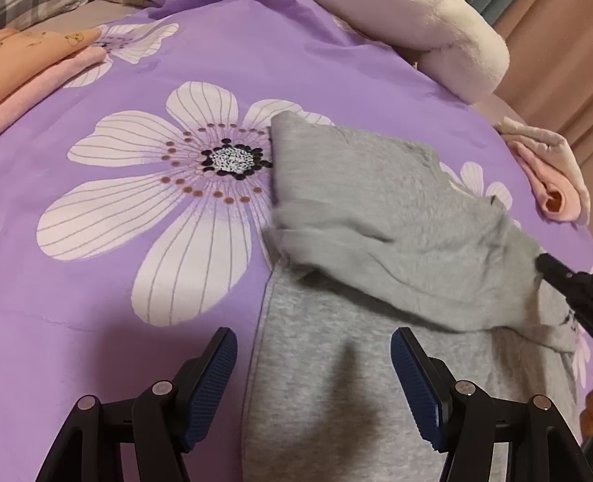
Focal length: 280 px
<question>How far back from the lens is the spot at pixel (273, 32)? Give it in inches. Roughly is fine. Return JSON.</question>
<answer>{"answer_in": 13}</answer>
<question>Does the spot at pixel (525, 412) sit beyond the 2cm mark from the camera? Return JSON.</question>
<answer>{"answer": true}</answer>
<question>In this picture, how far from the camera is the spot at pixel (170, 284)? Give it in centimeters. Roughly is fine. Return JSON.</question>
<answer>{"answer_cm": 13}</answer>
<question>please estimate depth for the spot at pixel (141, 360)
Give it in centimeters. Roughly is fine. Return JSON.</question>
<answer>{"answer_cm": 11}</answer>
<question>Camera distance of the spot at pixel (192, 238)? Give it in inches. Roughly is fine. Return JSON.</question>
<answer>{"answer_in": 6}</answer>
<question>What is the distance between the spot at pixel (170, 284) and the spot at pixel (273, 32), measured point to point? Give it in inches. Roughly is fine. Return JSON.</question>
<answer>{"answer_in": 14}</answer>
